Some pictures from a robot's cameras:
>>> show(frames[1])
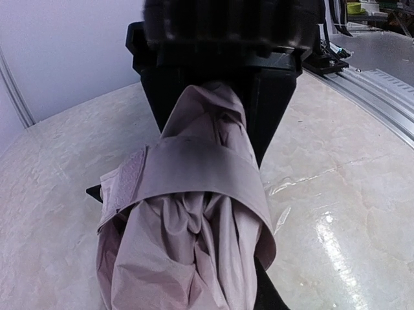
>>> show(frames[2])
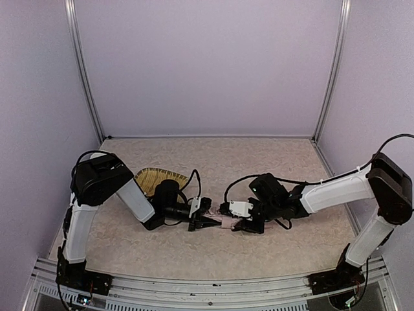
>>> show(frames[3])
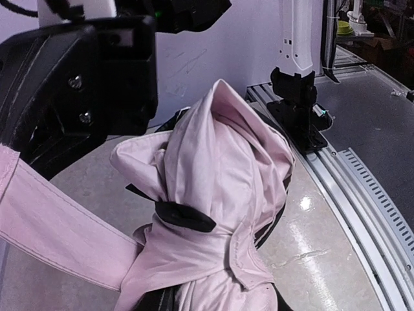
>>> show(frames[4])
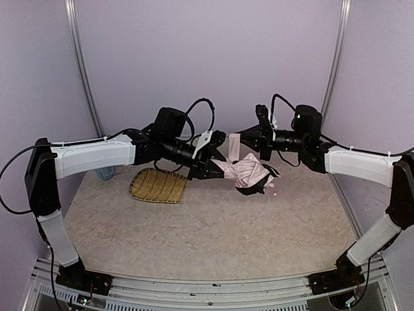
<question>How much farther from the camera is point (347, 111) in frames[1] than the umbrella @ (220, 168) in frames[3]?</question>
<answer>13.2cm</answer>
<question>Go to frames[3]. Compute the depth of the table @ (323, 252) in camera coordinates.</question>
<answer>30.1cm</answer>
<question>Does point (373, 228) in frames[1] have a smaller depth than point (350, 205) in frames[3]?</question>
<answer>Yes</answer>
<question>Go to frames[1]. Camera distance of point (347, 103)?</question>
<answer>23.7cm</answer>
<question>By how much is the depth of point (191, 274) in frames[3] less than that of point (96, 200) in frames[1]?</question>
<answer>13.1cm</answer>
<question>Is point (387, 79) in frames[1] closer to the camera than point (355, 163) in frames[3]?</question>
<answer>Yes</answer>
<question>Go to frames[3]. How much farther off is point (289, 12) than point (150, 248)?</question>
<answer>22.9cm</answer>
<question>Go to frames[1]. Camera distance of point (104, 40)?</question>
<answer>50.9cm</answer>
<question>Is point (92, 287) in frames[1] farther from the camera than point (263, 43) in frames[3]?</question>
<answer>No</answer>
